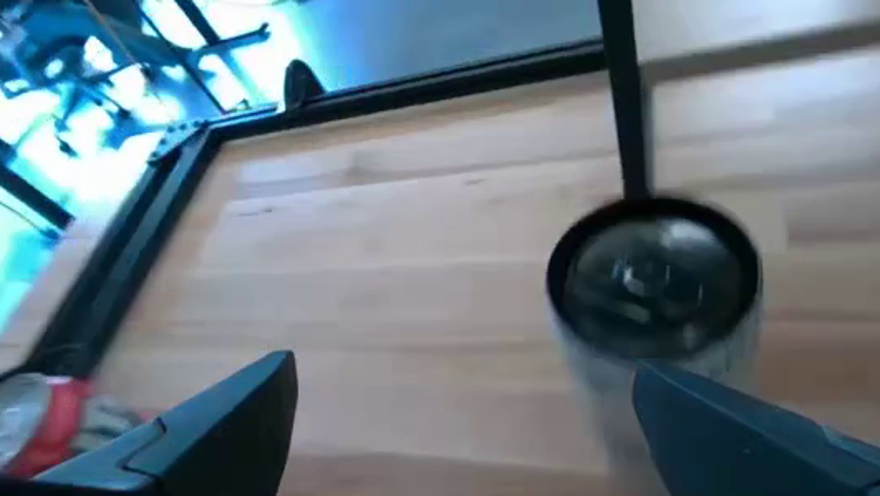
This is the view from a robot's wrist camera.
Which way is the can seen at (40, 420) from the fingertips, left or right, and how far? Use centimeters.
20.0 centimetres to the left
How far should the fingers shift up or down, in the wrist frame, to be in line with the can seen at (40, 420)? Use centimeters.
9.8 centimetres down
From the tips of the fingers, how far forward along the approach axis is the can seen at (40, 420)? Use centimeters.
approximately 12.4 centimetres
